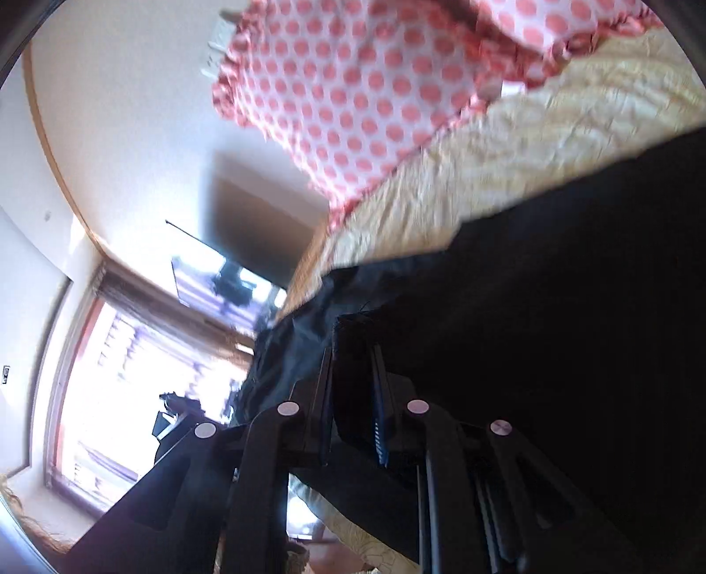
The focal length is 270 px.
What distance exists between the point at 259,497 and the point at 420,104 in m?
0.406

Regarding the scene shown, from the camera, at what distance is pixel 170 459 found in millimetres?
50

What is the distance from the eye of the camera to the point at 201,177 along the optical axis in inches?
29.44

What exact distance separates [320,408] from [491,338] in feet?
0.306

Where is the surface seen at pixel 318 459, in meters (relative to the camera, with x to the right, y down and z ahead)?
(-0.009, 0.046, 0.062)

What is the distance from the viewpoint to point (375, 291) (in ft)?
0.838

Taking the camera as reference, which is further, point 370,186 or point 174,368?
point 174,368

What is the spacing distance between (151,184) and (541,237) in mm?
1170

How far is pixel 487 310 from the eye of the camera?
13.2 cm

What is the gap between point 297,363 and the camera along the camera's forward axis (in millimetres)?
349

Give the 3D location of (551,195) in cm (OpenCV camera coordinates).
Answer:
(12.5, -5.7, 13.2)

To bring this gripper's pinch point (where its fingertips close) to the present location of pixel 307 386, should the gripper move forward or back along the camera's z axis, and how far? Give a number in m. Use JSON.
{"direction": "back", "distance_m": 0.039}

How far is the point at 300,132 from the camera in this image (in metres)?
0.436

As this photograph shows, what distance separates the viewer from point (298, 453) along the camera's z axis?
0.063 meters

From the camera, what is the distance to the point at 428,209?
10.85 inches

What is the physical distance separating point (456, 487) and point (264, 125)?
1.951 ft

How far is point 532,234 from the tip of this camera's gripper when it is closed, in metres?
0.125

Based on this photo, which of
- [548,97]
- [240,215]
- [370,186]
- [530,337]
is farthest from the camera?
[240,215]

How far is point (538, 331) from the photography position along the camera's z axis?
10.6 cm

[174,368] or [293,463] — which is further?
[174,368]

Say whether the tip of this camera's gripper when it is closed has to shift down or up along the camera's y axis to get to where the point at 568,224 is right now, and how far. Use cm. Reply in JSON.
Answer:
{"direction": "up", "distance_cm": 7.1}

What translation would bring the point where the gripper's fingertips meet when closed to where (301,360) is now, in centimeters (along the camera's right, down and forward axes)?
(-6.7, 6.0, 21.1)

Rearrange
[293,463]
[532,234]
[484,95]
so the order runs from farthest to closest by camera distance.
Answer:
1. [484,95]
2. [532,234]
3. [293,463]

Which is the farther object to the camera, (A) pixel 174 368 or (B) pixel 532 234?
(A) pixel 174 368

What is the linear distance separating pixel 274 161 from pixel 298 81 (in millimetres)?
325

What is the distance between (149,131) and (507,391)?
1.025m

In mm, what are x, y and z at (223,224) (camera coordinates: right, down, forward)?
(-489, -236, 934)
